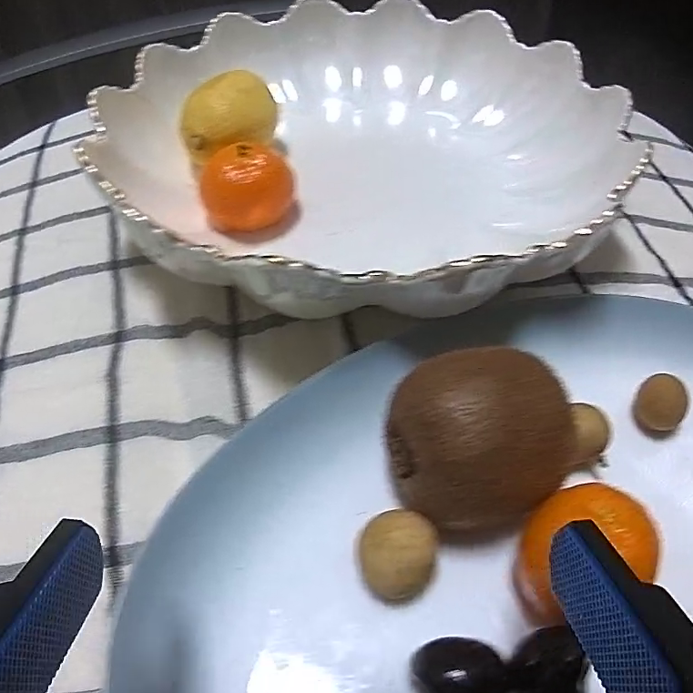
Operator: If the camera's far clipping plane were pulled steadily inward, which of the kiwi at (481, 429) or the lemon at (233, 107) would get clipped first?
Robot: the lemon
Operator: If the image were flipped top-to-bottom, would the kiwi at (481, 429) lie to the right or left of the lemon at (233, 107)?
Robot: right
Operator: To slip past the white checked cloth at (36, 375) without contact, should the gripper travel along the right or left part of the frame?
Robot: right
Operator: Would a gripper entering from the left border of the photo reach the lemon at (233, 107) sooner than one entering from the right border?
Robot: yes
